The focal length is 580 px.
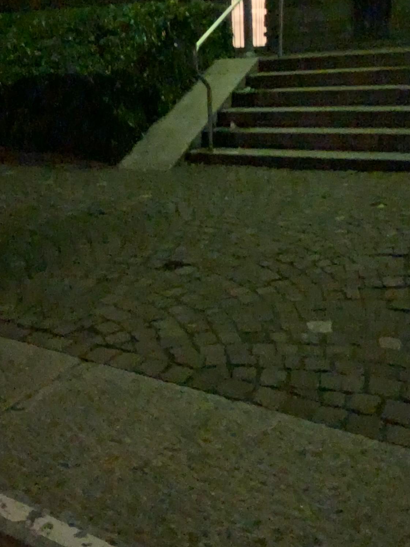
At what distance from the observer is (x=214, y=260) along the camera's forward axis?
283 centimetres

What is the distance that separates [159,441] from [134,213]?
2.41 m

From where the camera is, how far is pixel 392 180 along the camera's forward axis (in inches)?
168

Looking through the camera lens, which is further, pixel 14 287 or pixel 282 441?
pixel 14 287

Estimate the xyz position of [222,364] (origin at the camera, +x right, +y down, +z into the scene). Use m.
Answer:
(0.06, 0.29, 1.87)

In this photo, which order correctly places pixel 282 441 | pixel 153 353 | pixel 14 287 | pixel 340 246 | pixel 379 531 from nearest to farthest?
pixel 379 531 → pixel 282 441 → pixel 153 353 → pixel 14 287 → pixel 340 246

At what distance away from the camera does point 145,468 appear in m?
1.40

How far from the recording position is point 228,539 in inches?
46.4

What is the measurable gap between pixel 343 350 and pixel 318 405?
1.18 ft

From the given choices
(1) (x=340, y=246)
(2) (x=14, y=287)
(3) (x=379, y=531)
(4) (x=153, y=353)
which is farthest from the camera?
(1) (x=340, y=246)

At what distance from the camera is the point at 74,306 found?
2.39m

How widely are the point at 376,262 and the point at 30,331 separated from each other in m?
1.54

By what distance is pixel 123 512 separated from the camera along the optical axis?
1.27 meters

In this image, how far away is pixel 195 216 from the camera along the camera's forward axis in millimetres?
3591

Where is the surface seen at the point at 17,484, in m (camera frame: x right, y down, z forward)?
(-0.45, 0.50, 1.38)

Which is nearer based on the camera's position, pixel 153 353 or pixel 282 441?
pixel 282 441

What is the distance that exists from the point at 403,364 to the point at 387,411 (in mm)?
296

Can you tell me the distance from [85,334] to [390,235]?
170cm

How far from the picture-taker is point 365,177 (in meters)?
4.42

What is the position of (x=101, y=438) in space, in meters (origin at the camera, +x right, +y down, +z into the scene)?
(-0.27, 0.43, 1.53)

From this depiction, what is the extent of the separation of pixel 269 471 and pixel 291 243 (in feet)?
5.76

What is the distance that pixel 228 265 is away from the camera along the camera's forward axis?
2.74m
